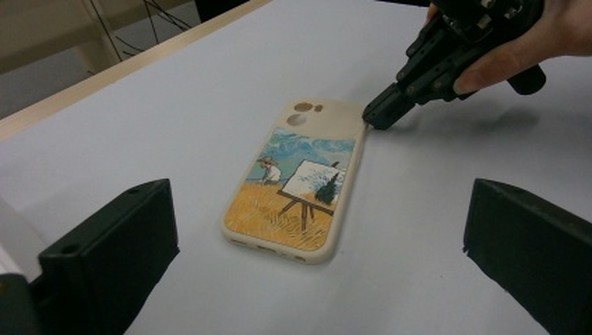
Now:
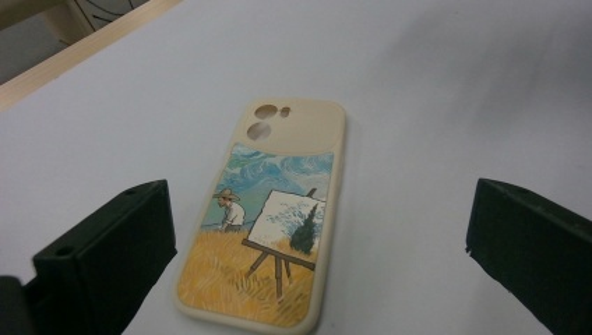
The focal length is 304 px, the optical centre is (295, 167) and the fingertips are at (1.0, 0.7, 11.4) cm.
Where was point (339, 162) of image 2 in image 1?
[360, 146]
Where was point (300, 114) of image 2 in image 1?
[331, 111]
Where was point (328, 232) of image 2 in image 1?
[347, 191]
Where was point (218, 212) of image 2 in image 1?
[260, 171]
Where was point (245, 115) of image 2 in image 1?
[285, 109]
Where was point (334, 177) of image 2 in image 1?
[354, 156]
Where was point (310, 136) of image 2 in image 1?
[337, 126]
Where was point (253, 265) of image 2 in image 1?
[284, 208]
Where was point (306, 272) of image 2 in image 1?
[326, 216]
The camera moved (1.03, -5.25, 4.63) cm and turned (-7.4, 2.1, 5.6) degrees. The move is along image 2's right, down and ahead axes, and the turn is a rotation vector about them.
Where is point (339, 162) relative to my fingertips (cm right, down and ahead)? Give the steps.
In image 1: (360, 146)
Lens distortion: small
Without the rotation = (360, 146) rotated by (7.4, -2.1, -5.6) degrees = (345, 100)
Parallax in y = 100 - 162 = -62 px
Pixels from centre = 100 - 167 = -67 px
Depth = (focal length * move down - pixels from centre * move ahead) / parallax = (304 * (-5.25) - (-67) * 4.63) / (-62) = (-1596 - (-310.21)) / (-62) = -1285.79 / (-62) = 20.7 cm
Right of the camera = (x - centre x) * depth / focal length = (339 - 295) * 20.7 / 304 = 3.0 cm
Down from the camera = (y - centre y) * depth / focal length = (162 - 167) * 20.7 / 304 = -0.3 cm
From the fingertips = (right, down, depth) - fingertips = (3.0, -0.3, 20.7) - (1.0, 0.7, 11.4) = (2.0, -1.0, 9.3) cm
Between the fingers? no
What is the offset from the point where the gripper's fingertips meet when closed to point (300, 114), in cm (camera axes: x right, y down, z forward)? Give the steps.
In image 1: (331, 111)
Lens distortion: small
Without the rotation = (331, 111) rotated by (7.4, -2.1, -5.6) degrees = (313, 67)
Parallax in y = 67 - 114 = -47 px
Pixels from centre = 67 - 167 = -100 px
Depth = (focal length * move down - pixels from centre * move ahead) / parallax = (304 * (-5.25) - (-100) * 4.63) / (-47) = (-1596 - (-463)) / (-47) = -1133 / (-47) = 24.1 cm
Right of the camera = (x - centre x) * depth / focal length = (300 - 295) * 24.1 / 304 = 0.4 cm
Down from the camera = (y - centre y) * depth / focal length = (114 - 167) * 24.1 / 304 = -4.2 cm
From the fingertips = (right, down, depth) - fingertips = (0.4, -4.2, 24.1) - (1.0, 0.7, 11.4) = (-0.6, -4.9, 12.7) cm
Between the fingers? no
